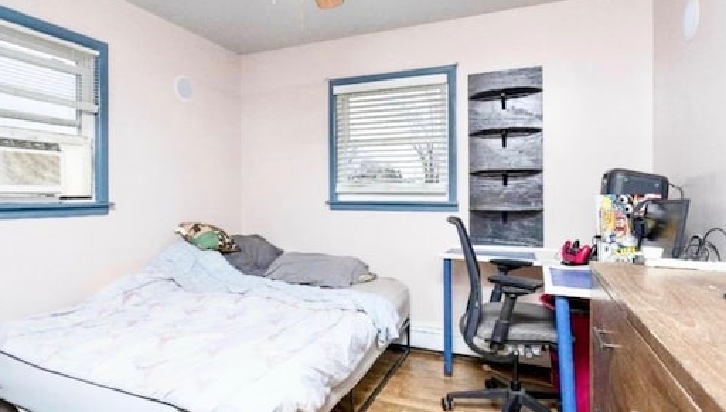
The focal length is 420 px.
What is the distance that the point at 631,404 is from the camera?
34.8 inches

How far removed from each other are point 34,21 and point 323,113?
202cm

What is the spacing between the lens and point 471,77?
3.15m

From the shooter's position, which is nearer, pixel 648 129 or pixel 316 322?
pixel 316 322

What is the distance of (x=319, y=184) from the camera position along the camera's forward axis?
142 inches

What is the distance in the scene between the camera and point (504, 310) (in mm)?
2016

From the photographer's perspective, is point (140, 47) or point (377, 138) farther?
point (377, 138)

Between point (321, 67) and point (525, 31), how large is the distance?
5.27 ft

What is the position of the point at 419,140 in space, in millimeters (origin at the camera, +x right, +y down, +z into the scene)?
(439, -514, 3326)

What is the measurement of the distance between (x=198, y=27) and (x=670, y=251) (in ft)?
10.9

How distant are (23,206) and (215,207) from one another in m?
1.51

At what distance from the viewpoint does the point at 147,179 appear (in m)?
2.92

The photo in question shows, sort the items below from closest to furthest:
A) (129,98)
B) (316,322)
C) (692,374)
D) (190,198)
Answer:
(692,374) → (316,322) → (129,98) → (190,198)

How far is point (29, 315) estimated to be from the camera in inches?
85.6

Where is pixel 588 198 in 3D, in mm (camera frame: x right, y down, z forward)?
(1509, -48, 2900)

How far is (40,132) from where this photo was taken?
88.9 inches

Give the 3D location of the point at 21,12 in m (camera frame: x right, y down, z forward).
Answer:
(-1.83, -1.04, 2.15)

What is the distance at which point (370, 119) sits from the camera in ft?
11.4

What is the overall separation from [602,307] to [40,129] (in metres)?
2.84

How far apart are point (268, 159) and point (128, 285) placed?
5.50 feet

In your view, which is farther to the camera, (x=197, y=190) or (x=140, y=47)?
(x=197, y=190)

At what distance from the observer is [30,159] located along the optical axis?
219 cm

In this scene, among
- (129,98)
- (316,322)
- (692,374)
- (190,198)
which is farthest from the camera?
(190,198)
